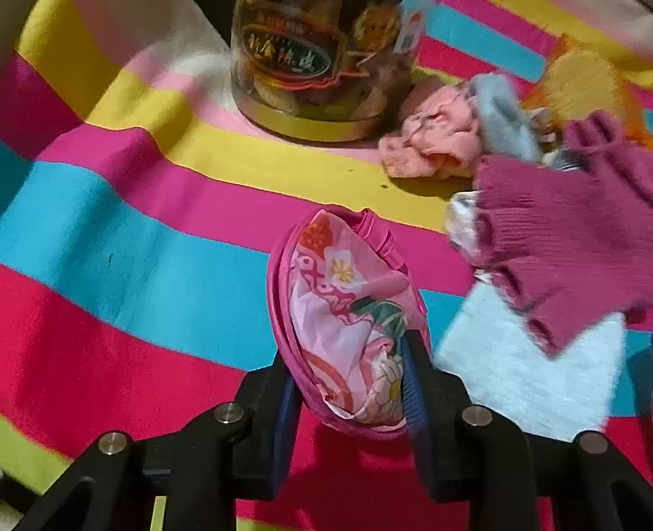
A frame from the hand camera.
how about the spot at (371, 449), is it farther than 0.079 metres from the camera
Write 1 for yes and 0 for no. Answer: 1
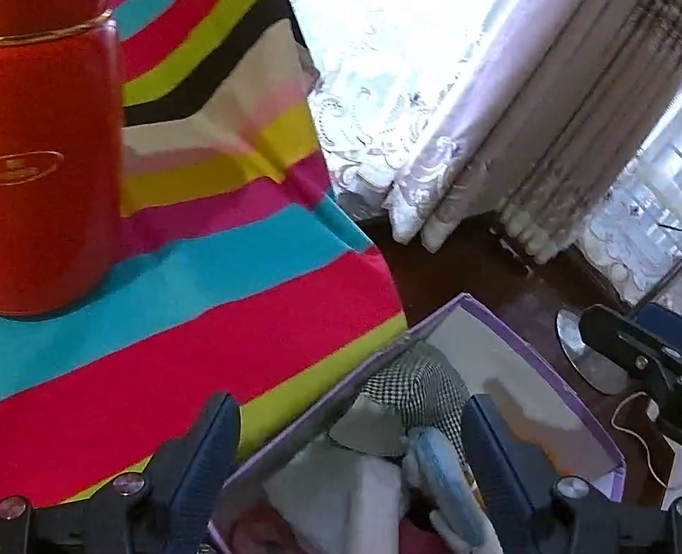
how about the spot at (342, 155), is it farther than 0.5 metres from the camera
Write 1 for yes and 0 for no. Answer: 1
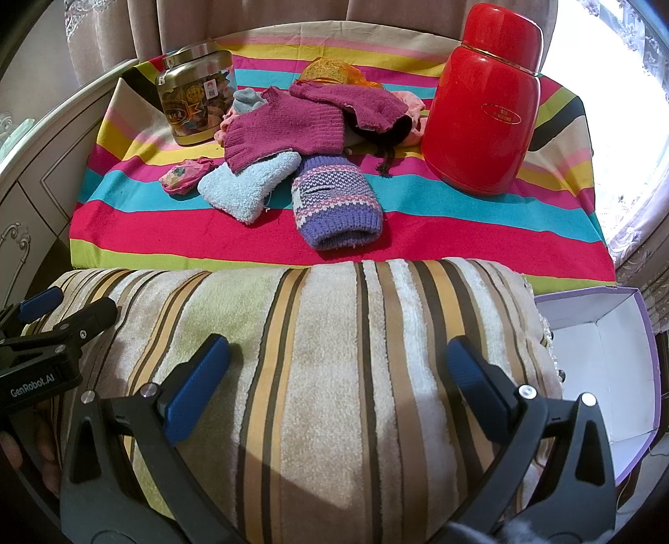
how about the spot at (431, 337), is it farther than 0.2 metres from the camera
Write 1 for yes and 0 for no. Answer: 0
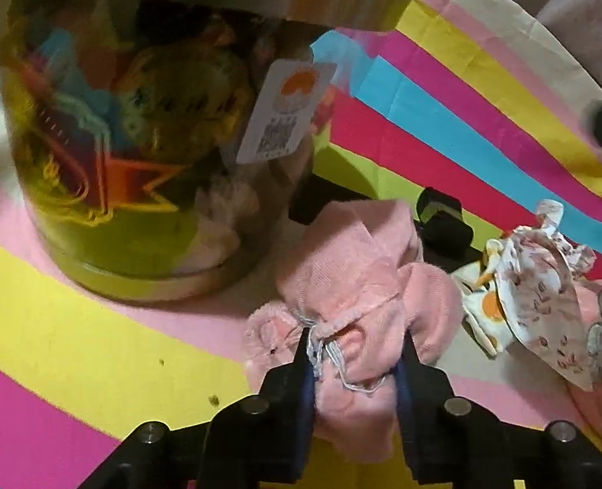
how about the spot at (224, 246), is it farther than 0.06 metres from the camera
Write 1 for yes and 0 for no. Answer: 1
